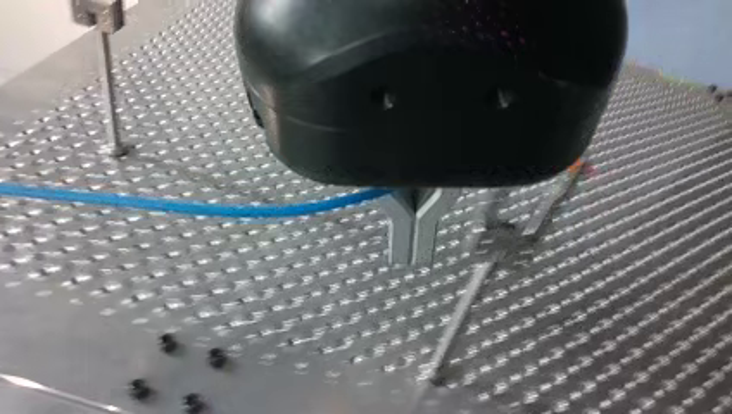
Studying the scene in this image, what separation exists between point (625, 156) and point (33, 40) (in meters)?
1.634

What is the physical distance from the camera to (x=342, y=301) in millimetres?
357

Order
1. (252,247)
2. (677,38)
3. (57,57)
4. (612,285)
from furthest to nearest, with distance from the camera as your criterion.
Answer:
(677,38) > (57,57) > (612,285) > (252,247)

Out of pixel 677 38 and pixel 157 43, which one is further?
pixel 677 38

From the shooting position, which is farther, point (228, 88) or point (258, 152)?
point (228, 88)

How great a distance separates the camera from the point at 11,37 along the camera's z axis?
4.987 feet

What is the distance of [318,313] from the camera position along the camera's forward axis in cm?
34.9

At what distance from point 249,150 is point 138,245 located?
0.138 m

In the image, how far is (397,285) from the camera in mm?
376

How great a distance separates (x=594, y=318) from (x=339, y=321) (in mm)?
192

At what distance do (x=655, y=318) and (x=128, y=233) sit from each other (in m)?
0.393

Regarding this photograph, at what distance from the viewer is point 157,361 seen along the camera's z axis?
0.976ft

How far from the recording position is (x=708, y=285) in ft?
1.460

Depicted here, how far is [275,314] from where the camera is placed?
0.337 meters

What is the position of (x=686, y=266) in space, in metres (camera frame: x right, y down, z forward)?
(0.273, 0.038, 0.457)

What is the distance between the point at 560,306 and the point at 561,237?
0.083 m

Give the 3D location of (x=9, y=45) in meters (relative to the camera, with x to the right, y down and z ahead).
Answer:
(-1.068, -0.524, 1.541)

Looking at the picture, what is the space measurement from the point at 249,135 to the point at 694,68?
87.1 centimetres

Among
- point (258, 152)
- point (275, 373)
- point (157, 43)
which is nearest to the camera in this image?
point (275, 373)

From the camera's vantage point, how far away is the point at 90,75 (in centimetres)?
49.7

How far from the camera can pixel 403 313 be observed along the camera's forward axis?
0.358 meters

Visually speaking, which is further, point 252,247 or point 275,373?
point 252,247

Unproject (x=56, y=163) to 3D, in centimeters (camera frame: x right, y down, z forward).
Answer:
(-23.9, -4.6, 39.9)
